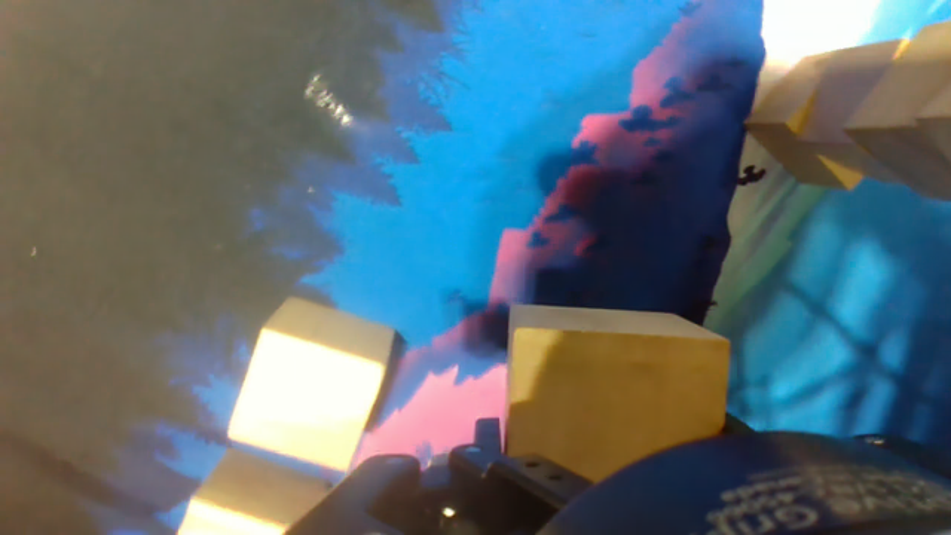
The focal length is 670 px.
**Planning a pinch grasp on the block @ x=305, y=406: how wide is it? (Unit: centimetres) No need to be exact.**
6 cm

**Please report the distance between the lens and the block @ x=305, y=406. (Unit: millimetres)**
324 mm

